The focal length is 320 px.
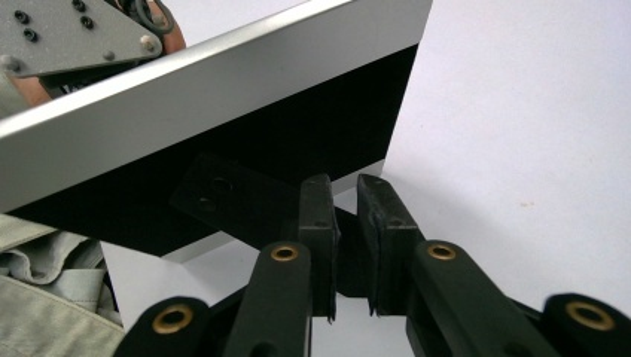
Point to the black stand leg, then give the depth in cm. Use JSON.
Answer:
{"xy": [223, 195], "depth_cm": 13.9}

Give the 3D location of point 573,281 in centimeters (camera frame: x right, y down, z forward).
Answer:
(14.5, 5.7, 17.9)

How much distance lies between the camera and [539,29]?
29.7 centimetres

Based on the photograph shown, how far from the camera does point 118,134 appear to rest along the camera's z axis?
0.10m

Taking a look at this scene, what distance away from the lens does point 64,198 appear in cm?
11.7

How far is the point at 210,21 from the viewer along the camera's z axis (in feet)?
1.29

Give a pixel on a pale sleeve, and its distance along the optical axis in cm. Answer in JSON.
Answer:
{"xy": [45, 296], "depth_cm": 24.9}

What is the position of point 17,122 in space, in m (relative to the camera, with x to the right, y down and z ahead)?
(-0.082, -0.016, 0.088)

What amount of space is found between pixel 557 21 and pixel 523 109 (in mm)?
123

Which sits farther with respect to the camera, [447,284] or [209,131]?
[209,131]

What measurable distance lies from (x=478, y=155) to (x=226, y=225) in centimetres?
18.6

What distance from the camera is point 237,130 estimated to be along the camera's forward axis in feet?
0.40

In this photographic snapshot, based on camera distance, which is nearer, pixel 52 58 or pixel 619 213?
pixel 52 58

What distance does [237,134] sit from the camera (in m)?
0.12

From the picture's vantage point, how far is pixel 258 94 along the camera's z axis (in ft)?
0.37

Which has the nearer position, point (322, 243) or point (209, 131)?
point (322, 243)

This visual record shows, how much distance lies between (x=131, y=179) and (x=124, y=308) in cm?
13.6

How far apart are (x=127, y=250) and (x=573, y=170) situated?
1.043 feet

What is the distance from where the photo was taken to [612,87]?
0.815 ft
